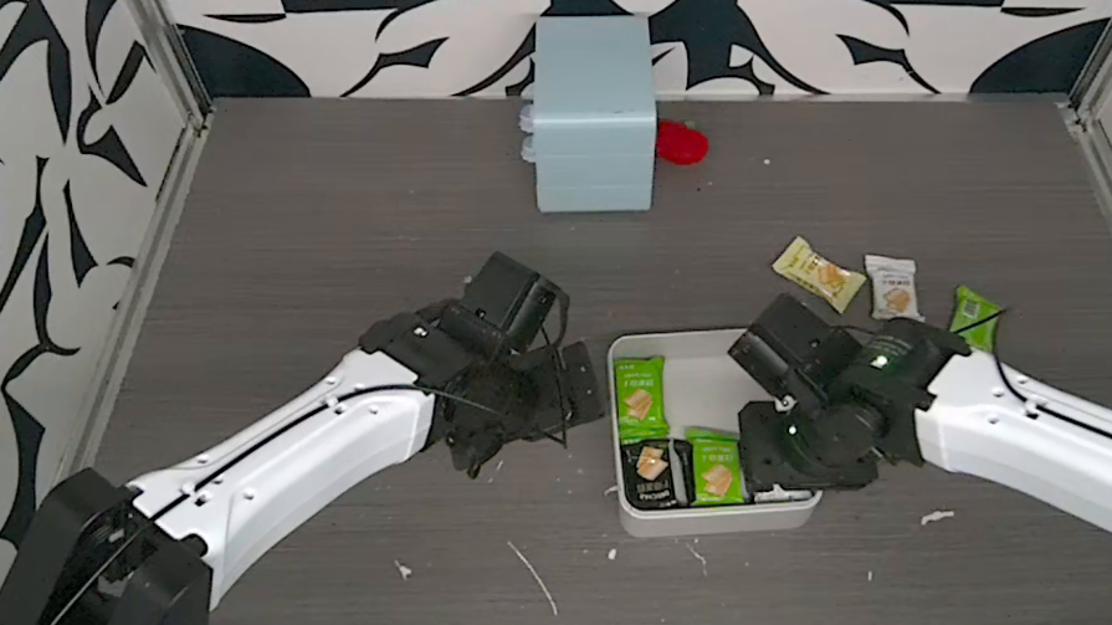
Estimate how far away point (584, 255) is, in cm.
106.8
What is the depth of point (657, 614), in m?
0.833
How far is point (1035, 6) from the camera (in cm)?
114.5
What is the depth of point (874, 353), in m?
0.602
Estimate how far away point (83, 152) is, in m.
1.029
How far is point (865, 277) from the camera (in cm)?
104.8
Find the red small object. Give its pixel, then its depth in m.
(679, 144), 1.175 m
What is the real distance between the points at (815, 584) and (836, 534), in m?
0.052
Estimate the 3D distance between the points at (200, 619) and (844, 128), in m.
0.965
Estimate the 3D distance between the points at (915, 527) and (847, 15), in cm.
60.8
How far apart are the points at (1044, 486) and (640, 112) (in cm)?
56.3
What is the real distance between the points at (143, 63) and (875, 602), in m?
1.013
